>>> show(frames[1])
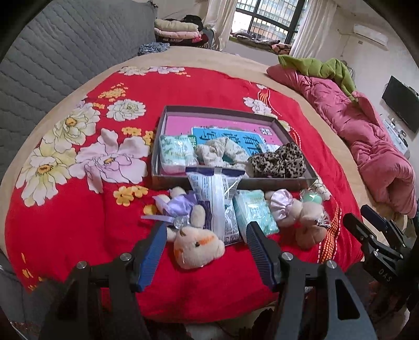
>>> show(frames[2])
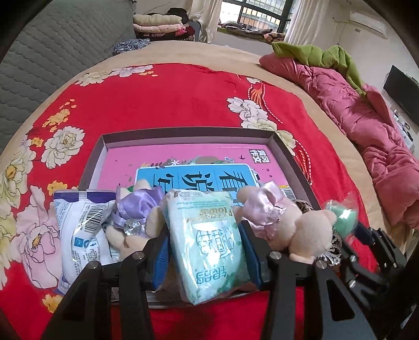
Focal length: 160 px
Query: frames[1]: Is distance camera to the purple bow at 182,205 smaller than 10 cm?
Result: nope
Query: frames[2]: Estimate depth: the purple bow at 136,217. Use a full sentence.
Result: The distance from the camera to the purple bow at 136,217 is 12.1 cm.
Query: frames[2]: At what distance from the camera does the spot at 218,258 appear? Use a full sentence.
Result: Relative to the camera, the spot at 218,258 sits at a depth of 8.8 cm.
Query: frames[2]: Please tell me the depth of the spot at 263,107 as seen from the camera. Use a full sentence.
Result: By my estimate, the spot at 263,107 is 37.0 cm from the camera.
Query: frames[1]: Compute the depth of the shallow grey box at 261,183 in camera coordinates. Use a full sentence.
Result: The distance from the camera to the shallow grey box at 261,183 is 24.0 cm.
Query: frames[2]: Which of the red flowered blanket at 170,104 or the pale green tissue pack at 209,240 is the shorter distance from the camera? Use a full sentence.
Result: In the depth comparison of the red flowered blanket at 170,104 and the pale green tissue pack at 209,240, the closer one is the pale green tissue pack.
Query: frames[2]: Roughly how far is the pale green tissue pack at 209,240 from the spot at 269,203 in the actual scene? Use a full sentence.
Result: The pale green tissue pack at 209,240 and the spot at 269,203 are 7.1 cm apart.
